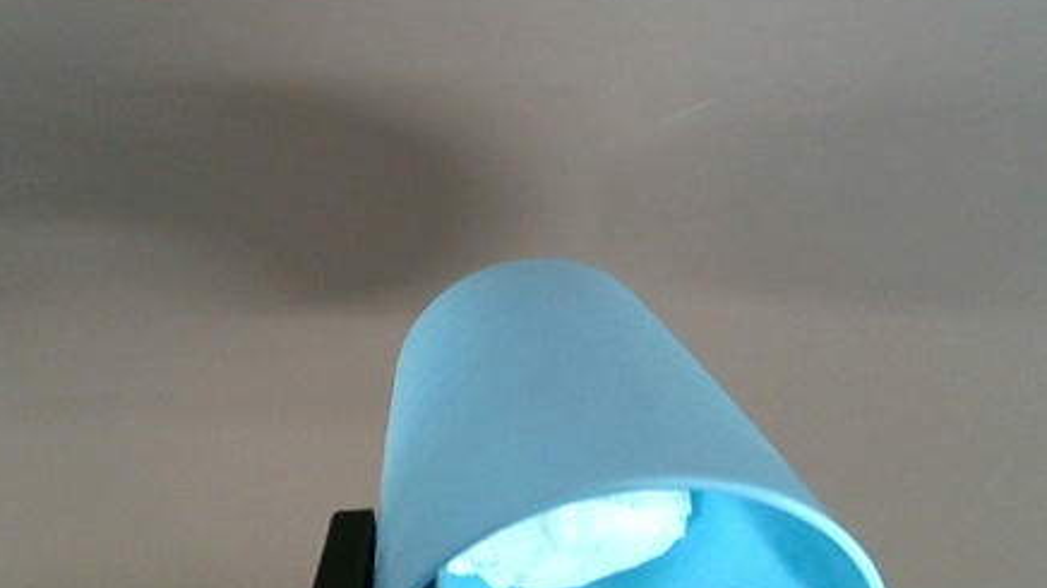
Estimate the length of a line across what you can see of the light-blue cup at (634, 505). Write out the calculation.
True span ~ 6.2 cm
Edge pixels: (380, 502), (825, 509)
Span in pixels = sqrt((825 - 380)**2 + (509 - 502)**2) = 445 px
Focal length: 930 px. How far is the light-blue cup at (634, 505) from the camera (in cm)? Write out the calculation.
Distance from the camera = focal length * true span / span in pixels = 930 * 6.2 / 445 = 13.0 cm
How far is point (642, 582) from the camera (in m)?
0.170
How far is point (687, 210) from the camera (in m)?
0.268
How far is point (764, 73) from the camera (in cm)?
24.2
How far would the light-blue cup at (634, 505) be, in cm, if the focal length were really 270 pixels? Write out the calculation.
Distance from the camera = focal length * true span / span in pixels = 270 * 6.2 / 445 = 3.8 cm
